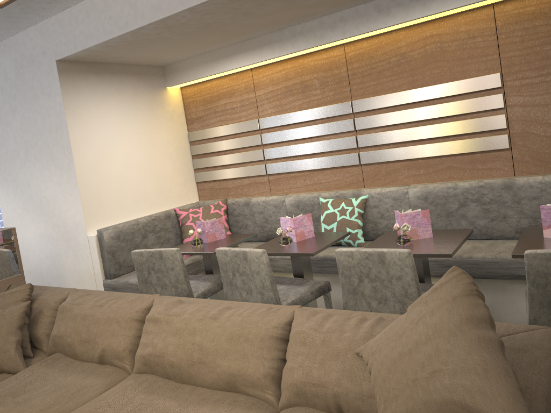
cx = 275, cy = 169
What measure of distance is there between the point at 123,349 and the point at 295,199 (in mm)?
2043

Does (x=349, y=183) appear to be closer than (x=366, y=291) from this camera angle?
No

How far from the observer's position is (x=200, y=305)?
2.08 meters

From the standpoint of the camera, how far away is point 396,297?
2.15 m

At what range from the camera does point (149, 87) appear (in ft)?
14.3

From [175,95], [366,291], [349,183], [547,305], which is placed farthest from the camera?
[175,95]

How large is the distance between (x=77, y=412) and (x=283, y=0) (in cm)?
245

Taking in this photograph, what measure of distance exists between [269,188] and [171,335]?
2.37 m

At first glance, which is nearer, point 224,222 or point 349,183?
point 349,183

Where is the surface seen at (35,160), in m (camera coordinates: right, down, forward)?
(-2.00, -0.07, 3.96)

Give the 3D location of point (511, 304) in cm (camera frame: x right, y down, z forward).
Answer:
(141, 81, 284)

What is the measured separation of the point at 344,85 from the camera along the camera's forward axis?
12.2 ft

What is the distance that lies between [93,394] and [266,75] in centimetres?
284

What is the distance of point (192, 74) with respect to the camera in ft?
14.2

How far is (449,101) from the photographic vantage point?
131 inches

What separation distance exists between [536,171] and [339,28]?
1.66m

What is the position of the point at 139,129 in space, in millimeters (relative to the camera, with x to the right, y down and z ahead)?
(-1207, -353, 4227)

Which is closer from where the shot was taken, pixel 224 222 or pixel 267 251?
pixel 267 251

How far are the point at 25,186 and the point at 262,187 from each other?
205 cm

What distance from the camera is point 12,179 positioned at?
4209 millimetres

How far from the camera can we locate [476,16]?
3150 millimetres

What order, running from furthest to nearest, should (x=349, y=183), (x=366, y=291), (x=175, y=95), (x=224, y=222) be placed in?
(x=175, y=95)
(x=224, y=222)
(x=349, y=183)
(x=366, y=291)

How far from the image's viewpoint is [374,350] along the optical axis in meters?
1.40
